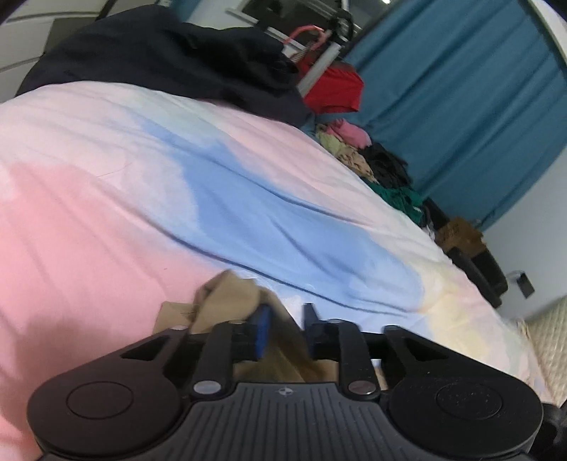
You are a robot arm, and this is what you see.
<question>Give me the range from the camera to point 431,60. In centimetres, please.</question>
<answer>about 104.4 cm</answer>
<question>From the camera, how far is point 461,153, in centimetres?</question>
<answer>about 137.4 cm</answer>
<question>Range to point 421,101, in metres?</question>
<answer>about 1.224 m</answer>
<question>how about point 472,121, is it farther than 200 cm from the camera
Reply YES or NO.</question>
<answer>NO</answer>
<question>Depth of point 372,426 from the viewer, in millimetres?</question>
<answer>about 46 mm</answer>
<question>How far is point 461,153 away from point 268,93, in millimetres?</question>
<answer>about 1565 mm</answer>
